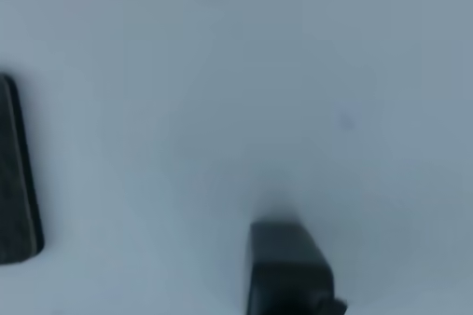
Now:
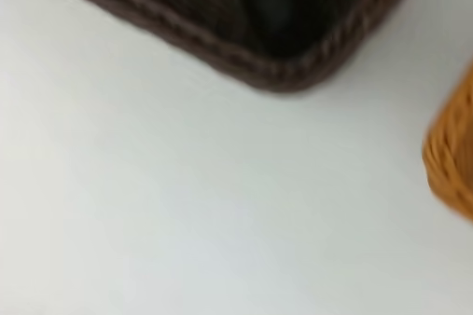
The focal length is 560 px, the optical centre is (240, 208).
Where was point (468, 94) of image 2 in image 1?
out of view
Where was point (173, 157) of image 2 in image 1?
out of view
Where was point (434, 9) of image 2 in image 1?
out of view
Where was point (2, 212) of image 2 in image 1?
out of view
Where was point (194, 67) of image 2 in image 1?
out of view
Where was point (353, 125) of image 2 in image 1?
out of view
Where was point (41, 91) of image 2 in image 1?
out of view
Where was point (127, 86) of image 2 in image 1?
out of view
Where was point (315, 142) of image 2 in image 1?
out of view
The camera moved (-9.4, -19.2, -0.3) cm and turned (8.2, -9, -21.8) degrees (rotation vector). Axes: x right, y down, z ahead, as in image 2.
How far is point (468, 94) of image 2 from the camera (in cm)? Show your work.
In image 1: out of view, so can't triangulate
Depth by eye ≈ 25.9 cm
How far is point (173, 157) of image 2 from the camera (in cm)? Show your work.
In image 1: out of view, so can't triangulate
Depth by eye ≈ 35.5 cm
